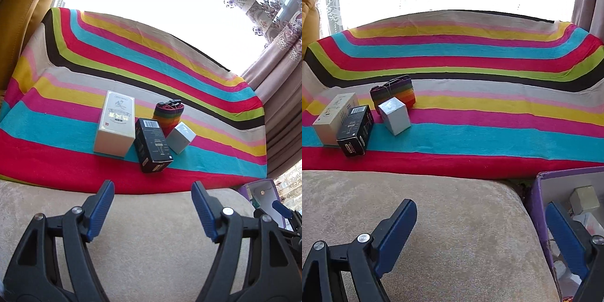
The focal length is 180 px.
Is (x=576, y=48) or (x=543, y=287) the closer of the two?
(x=543, y=287)

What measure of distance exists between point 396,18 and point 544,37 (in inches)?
22.00

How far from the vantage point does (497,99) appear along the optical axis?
34.3cm

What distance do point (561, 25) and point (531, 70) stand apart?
0.259 m

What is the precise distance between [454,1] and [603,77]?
58.0 centimetres

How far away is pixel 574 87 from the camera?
0.372 m

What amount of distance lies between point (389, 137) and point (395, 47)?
0.424m

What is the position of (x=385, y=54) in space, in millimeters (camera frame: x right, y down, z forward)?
(-241, -321, 522)

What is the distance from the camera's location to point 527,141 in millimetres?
260

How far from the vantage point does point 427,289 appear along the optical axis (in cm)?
8.5

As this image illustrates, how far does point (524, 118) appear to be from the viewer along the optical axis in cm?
30.0

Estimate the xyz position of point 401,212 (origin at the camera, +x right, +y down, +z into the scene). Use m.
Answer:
(-0.031, 0.035, 0.098)

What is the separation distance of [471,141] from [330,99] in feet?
1.375

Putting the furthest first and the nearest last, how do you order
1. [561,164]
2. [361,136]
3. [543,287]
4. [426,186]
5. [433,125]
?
1. [433,125]
2. [361,136]
3. [561,164]
4. [426,186]
5. [543,287]

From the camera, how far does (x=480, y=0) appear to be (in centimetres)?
49.8

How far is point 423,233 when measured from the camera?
11.9 cm

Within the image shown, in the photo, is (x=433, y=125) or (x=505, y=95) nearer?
(x=433, y=125)

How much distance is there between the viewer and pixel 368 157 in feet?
0.843

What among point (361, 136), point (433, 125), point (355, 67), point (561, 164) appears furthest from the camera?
point (355, 67)

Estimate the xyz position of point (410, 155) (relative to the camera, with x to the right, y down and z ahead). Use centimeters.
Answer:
(-6.1, 0.6, 25.5)

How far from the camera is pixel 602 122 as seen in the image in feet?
0.951

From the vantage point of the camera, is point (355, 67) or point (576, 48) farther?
point (355, 67)

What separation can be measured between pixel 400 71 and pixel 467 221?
47.4cm
